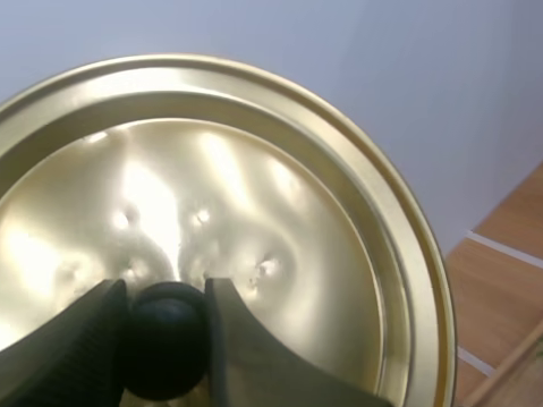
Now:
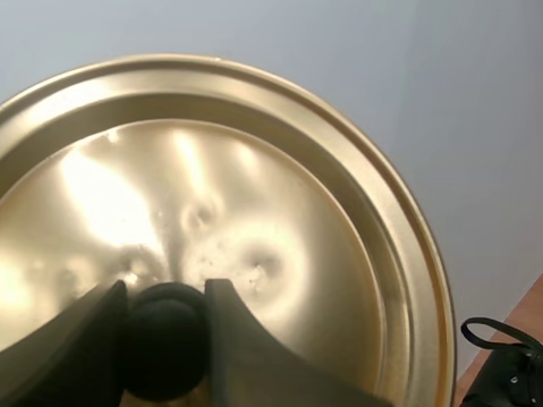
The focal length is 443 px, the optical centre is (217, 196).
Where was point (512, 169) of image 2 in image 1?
[445, 144]
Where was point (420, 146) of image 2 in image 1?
[364, 90]
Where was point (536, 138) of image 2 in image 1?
[474, 117]
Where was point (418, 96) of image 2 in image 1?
[377, 29]
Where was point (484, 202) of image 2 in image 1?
[411, 173]
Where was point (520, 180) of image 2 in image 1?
[449, 158]
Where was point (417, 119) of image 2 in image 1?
[369, 57]
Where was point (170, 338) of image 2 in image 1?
moved
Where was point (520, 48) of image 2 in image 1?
[486, 9]
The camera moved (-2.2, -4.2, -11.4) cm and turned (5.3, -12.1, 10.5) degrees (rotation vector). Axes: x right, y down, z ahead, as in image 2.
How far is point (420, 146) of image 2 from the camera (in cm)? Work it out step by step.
Same point in image 1: (364, 90)
Lens distortion: small
Corrected for the turn = (364, 90) rotated by (-5.3, 12.1, -10.5) degrees = (452, 89)
Shift in y = 89 − 146 = -57 px
Pixels from centre = 89 − 196 = -107 px
Depth = (focal length × move down − pixels from centre × move ahead) ÷ shift = (443 × (-4.2) − (-107) × (-11.4)) ÷ (-57) = (-1860.6 − 1219.8) ÷ (-57) = -3080.4 ÷ (-57) = 54.0 cm
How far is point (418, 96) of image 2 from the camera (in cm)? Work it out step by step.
Same point in image 1: (377, 29)
Lens distortion: small
Corrected for the turn = (377, 29) rotated by (-5.3, 12.1, -10.5) degrees = (452, 24)
Shift in y = 24 − 96 = -72 px
Pixels from centre = 24 − 196 = -172 px
Depth = (focal length × move down − pixels from centre × move ahead) ÷ shift = (443 × (-4.2) − (-172) × (-11.4)) ÷ (-72) = (-1860.6 − 1960.8) ÷ (-72) = -3821.4 ÷ (-72) = 53.1 cm
